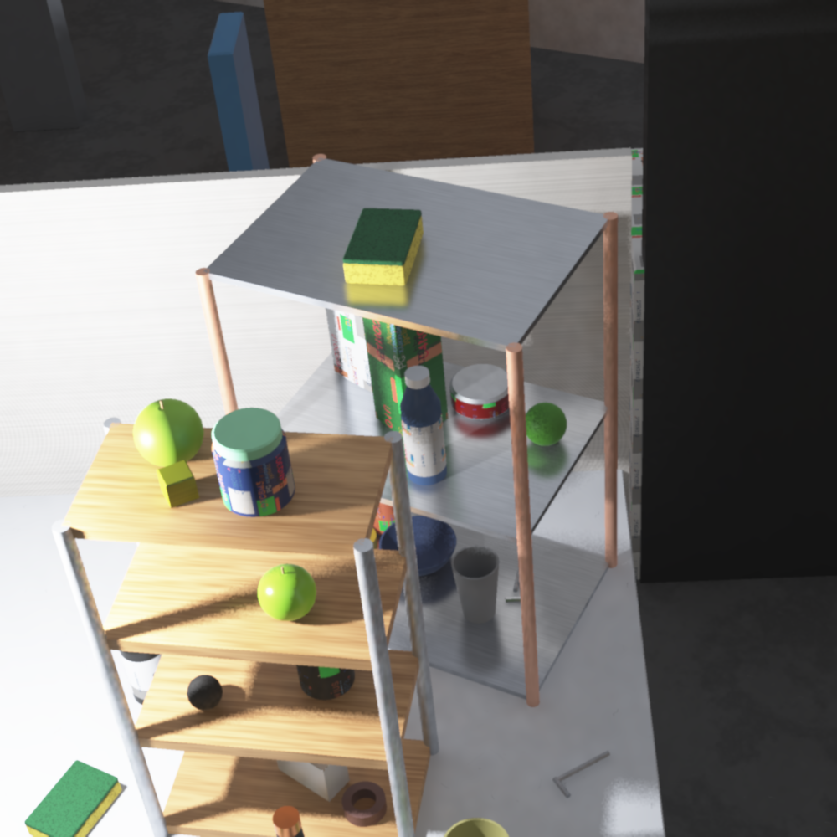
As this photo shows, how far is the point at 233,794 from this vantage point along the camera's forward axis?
1962 mm

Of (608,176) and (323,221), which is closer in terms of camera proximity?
(323,221)

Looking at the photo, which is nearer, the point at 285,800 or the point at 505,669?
the point at 285,800

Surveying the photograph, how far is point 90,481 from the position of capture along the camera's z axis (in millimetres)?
1646

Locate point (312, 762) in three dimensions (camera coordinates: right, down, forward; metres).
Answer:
(-0.125, 0.405, 1.793)

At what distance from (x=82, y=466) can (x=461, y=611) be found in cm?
67.3

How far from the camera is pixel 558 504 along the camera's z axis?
2.350m

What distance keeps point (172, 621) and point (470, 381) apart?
557 mm

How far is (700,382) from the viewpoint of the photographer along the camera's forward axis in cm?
275.6

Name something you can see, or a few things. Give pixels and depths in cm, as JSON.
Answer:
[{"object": "cube", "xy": [177, 484], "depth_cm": 158.6}, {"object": "jar", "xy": [253, 462], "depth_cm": 153.0}]

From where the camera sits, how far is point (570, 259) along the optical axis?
1791mm

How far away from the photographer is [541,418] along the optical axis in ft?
6.415

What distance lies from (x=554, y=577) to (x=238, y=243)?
0.704 metres

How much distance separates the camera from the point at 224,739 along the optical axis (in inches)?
71.22

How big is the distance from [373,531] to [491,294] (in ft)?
2.125

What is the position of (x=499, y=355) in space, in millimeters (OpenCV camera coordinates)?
(120, -94, 2257)

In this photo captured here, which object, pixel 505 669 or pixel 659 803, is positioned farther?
pixel 505 669

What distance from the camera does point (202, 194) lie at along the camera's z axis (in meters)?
2.090
